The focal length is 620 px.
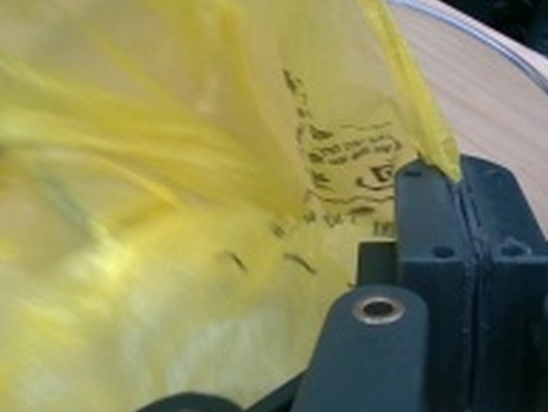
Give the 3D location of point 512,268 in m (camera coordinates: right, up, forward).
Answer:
(0.030, -0.008, 0.075)

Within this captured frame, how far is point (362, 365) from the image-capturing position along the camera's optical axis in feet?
0.20

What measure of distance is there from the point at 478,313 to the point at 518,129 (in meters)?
0.43

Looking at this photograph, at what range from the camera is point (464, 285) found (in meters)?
0.08

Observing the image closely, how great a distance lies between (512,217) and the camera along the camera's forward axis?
86 millimetres

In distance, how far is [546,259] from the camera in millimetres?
75

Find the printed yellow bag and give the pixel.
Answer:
[137, 146]

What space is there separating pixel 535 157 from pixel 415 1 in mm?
252

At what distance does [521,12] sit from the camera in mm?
1781

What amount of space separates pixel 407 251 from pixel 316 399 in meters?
0.03

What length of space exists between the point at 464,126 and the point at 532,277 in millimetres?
406

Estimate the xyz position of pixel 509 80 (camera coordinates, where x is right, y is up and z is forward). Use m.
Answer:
(0.209, 0.111, 0.518)

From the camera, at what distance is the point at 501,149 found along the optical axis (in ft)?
1.45

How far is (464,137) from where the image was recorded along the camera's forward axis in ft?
1.47

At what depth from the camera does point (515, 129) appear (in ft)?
1.52
